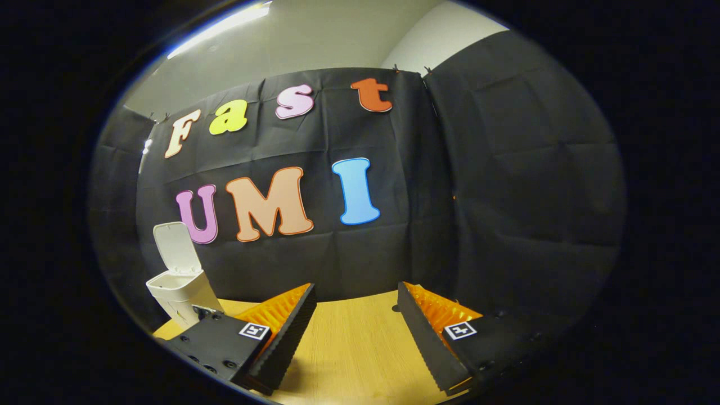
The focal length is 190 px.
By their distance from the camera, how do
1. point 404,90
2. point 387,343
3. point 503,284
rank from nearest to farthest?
point 387,343 → point 503,284 → point 404,90

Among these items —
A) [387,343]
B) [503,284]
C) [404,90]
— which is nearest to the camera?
[387,343]

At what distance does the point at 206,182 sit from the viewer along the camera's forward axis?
63.1cm

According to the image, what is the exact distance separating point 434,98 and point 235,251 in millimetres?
1219

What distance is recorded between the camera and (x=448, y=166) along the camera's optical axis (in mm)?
728

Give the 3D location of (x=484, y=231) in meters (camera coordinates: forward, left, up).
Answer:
(0.618, -0.530, -0.048)

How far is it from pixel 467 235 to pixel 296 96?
106.9cm

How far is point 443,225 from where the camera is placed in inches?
29.34

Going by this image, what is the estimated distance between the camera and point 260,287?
68.5 cm

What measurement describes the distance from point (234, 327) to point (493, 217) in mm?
784

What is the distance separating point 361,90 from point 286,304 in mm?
963

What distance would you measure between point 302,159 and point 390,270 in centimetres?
62.4

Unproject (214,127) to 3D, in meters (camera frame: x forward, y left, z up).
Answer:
(0.620, 0.716, 0.545)

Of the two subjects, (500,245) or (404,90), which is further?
(404,90)

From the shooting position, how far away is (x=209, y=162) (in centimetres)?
62.8

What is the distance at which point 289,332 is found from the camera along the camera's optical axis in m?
0.082

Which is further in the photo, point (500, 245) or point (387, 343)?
point (500, 245)

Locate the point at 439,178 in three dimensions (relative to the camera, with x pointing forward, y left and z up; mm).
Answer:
(729, -373, 211)

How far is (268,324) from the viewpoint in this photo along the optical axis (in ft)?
0.266

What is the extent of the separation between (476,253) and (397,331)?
50.5 cm

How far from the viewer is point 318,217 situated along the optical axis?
0.694 metres

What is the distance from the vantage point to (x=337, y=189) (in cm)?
69.4
